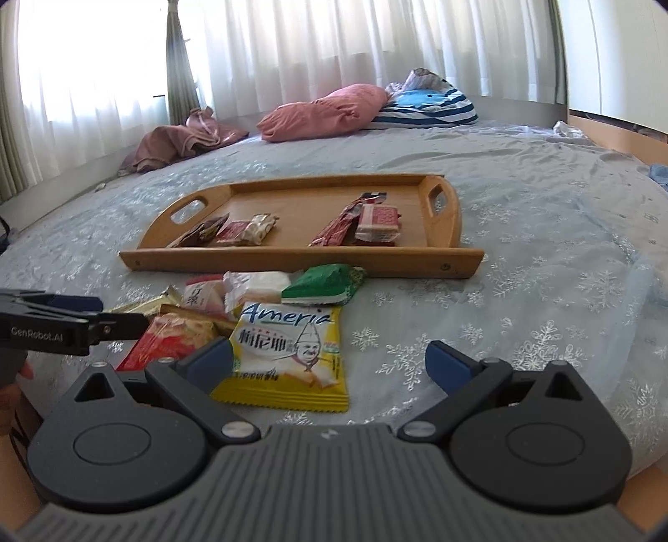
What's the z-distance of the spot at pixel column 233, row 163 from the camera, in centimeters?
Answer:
88.7 centimeters
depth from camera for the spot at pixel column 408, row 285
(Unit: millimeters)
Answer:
239 millimeters
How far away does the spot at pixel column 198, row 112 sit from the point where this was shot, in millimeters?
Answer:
1578 millimeters
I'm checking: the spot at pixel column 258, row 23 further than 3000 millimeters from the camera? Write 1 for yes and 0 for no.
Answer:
0
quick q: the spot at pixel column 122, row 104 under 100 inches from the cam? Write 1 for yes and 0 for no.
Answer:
1
